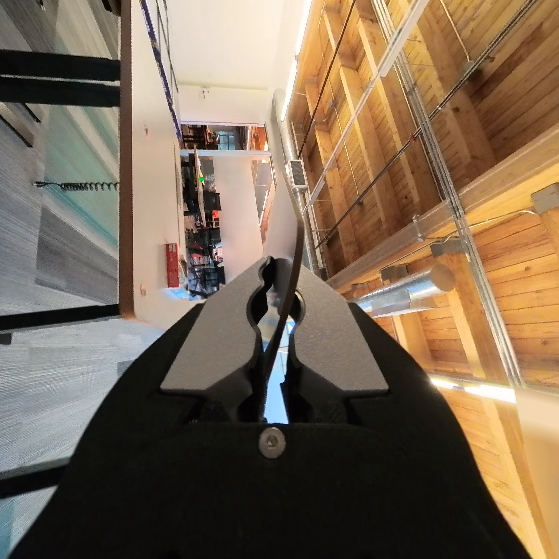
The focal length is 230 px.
### Need depth of the spot at pixel (91, 303) from the camera. Answer in feet. A rough figure will do.
6

### Need depth of the spot at pixel (348, 109) from the camera. Answer in feet. A rough figure will do.
14

### Need depth of the spot at pixel (354, 58) from the camera. Answer in feet. A rough figure will do.
13

### Need depth of the spot at pixel (438, 159) from the camera. Answer in feet. A rough figure will do.
7

### Need depth of the spot at pixel (431, 287) from the camera. Answer in feet. A rough figure will do.
7

### So is the spot at pixel (242, 309) further from the camera than 0.2 feet, would you say?
Yes.

### Is the spot at pixel (126, 12) less than 1 foot from the camera?
No.

